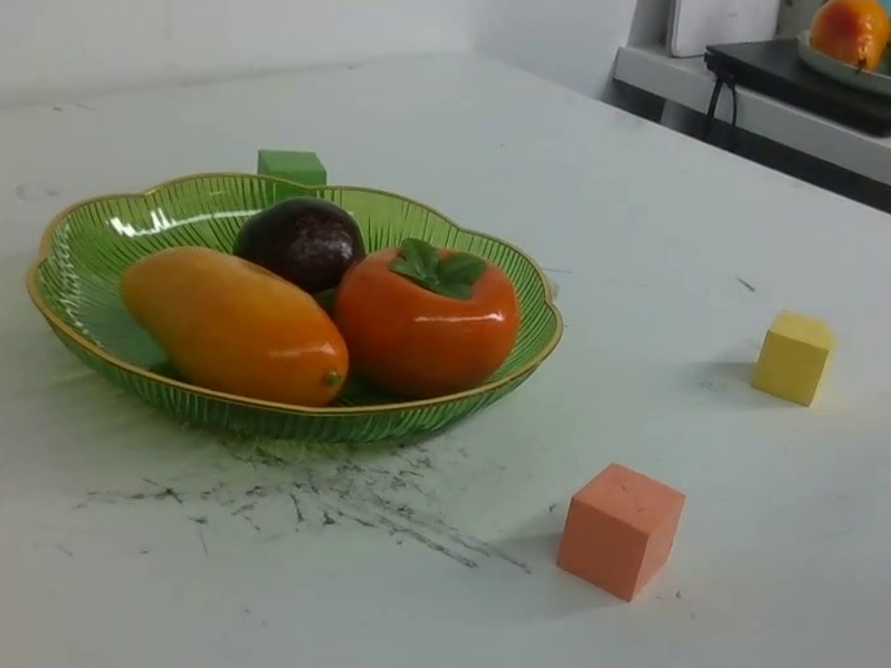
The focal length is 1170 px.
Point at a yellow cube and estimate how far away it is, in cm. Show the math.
Position in the image: (794, 356)
Edge pixels: (780, 396), (808, 318)
Apparent size = √((808 − 780)² + (396 − 318)²) = 83 px
True size ≈ 4.8 cm
Depth = focal length × true size ÷ apparent size = 1170 × 4.8 ÷ 83 = 67.7 cm
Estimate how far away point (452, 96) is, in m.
1.080
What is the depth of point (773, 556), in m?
0.536
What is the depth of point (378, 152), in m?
0.899
